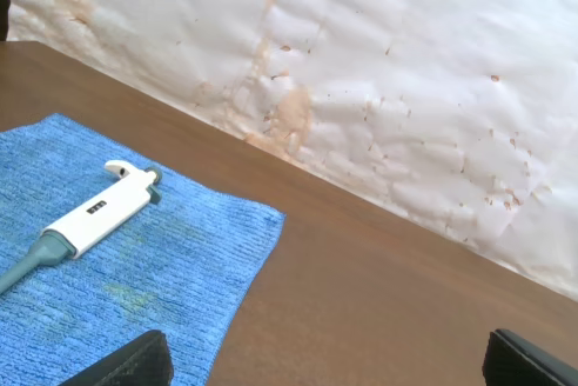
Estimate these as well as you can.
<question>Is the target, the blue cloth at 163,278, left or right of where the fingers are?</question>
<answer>Left.</answer>
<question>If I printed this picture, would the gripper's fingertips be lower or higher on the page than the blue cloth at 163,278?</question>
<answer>Lower.</answer>
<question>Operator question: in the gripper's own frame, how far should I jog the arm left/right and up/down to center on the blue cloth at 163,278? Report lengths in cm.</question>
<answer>Left by 13.9 centimetres, down by 11.4 centimetres.</answer>
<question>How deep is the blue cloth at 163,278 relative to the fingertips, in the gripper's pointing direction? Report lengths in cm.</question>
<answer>Approximately 17.7 centimetres.</answer>
